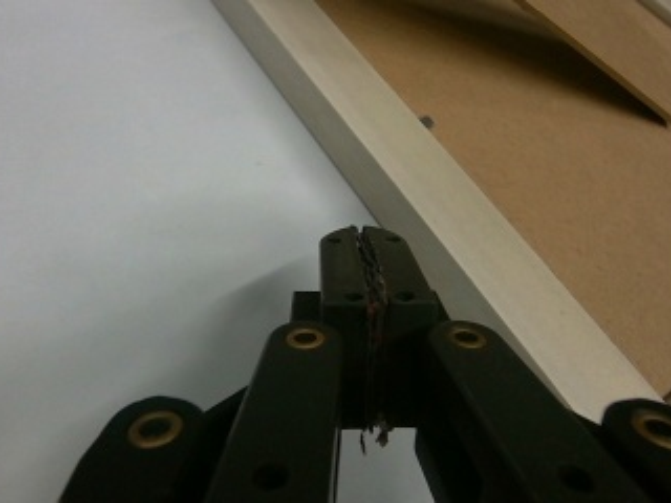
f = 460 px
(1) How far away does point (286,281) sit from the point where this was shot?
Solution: 12.8 centimetres or so.
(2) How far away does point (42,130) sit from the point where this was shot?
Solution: 13.7 centimetres or so.
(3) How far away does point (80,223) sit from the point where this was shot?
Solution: 12.4 centimetres or so.
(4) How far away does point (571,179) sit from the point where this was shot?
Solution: 17.5 centimetres or so.
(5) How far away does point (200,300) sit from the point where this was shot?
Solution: 12.0 centimetres or so.
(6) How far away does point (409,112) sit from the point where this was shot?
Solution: 15.4 centimetres or so.
